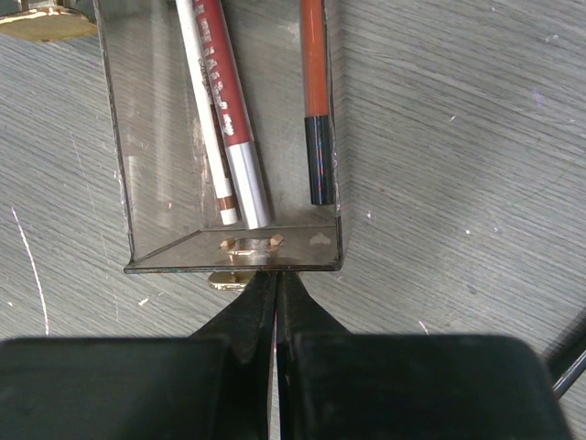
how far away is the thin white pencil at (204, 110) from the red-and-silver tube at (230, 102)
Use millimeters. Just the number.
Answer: 14
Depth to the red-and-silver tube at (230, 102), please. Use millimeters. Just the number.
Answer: 177
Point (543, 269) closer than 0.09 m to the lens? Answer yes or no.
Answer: No
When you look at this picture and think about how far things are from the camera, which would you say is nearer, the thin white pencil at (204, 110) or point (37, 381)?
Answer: point (37, 381)
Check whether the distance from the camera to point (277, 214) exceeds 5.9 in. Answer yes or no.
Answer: Yes
